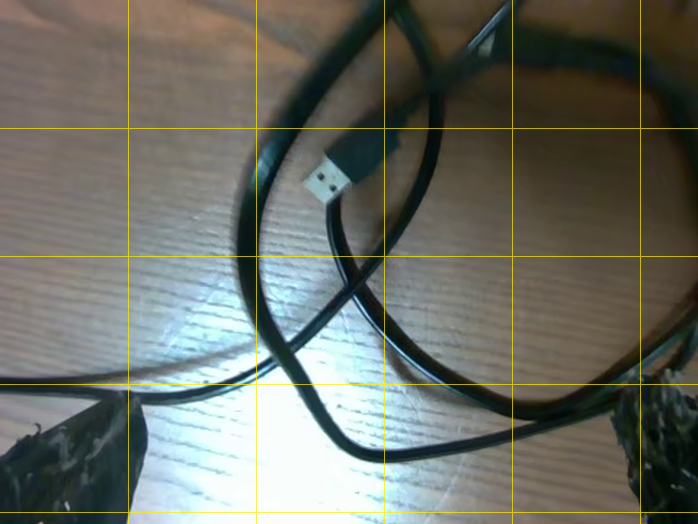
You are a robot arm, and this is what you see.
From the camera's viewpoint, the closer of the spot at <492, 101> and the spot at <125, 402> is the spot at <125, 402>.
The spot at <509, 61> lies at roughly 0.154 m from the camera.
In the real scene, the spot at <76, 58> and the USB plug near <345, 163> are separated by 0.105 m, point to point.
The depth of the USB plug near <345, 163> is 0.160 m.
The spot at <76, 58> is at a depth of 0.172 m.
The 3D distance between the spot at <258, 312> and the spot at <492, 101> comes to 0.113 m.
